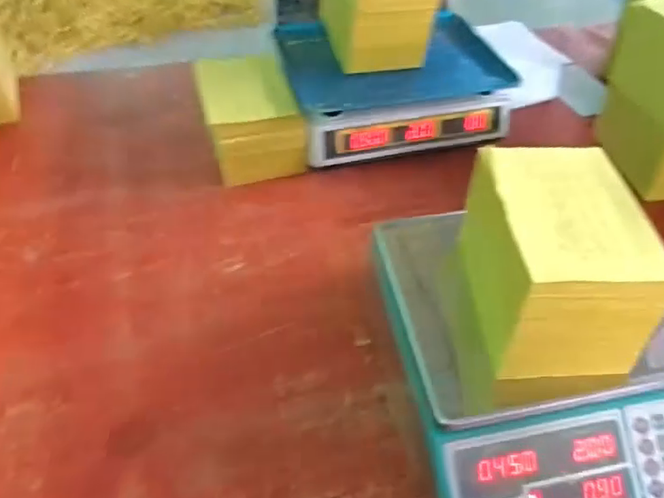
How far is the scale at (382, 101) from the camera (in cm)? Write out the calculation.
Edges: (297, 106), (517, 74)
True size ≈ 34.6 cm
Size in the image = √((517 − 297)² + (106 − 74)²) = 222 px
Focal length ≈ 530 px
Distance = focal length × true size / size in the image = 530 × 34.6 / 222 = 82.6 cm
